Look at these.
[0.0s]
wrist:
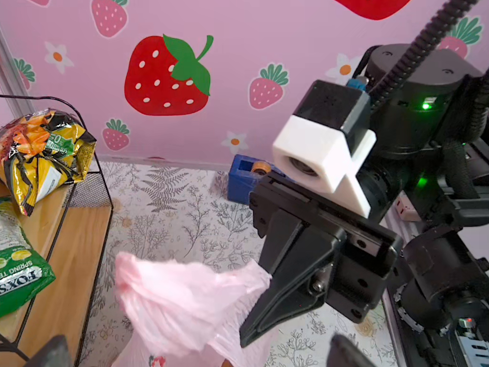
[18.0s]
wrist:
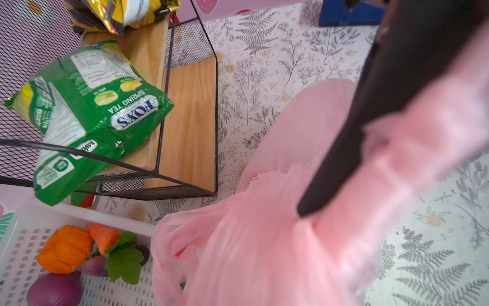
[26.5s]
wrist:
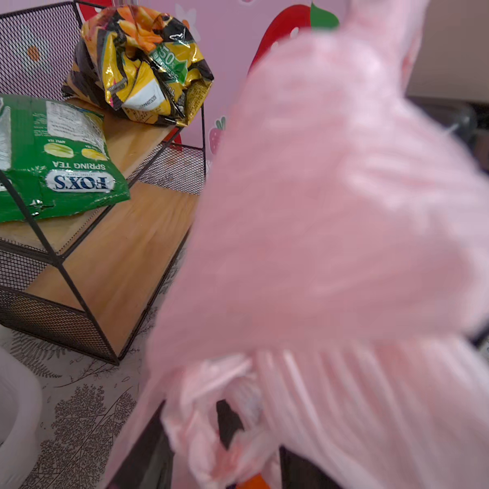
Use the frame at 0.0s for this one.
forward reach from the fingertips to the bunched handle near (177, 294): 1.1cm
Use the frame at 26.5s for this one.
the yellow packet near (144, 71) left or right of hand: left
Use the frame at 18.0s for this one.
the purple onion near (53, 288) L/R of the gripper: left
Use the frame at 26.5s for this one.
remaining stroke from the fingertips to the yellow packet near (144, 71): 23.0cm
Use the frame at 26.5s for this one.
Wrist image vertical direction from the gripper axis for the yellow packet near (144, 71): up
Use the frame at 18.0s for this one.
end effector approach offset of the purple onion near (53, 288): 10.4cm
